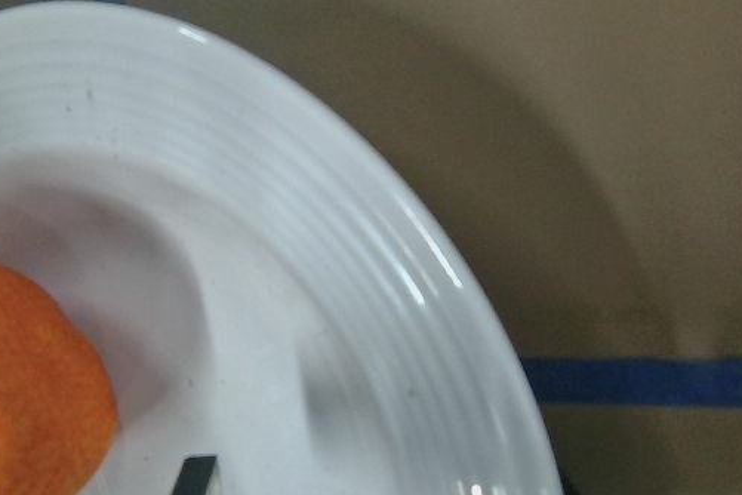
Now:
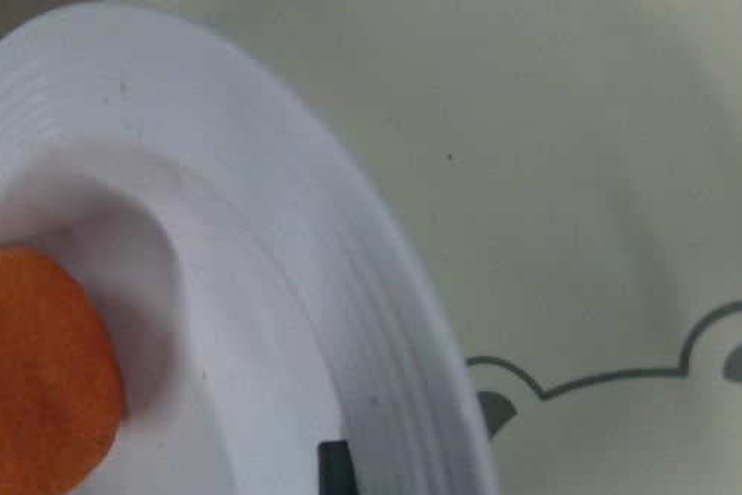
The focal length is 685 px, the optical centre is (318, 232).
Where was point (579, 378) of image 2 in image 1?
out of view
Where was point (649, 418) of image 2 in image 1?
out of view
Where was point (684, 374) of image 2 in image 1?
out of view
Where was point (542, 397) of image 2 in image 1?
out of view
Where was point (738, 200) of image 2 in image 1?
out of view
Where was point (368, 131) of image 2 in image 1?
out of view
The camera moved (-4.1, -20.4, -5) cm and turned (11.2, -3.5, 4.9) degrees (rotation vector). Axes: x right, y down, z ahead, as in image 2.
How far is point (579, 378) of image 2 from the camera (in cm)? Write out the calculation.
Match in image 1: out of view, so can't triangulate
Depth by eye ≈ 18.0 cm
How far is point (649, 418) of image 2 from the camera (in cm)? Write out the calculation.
Match in image 1: out of view, so can't triangulate
Depth by eye ≈ 17.2 cm
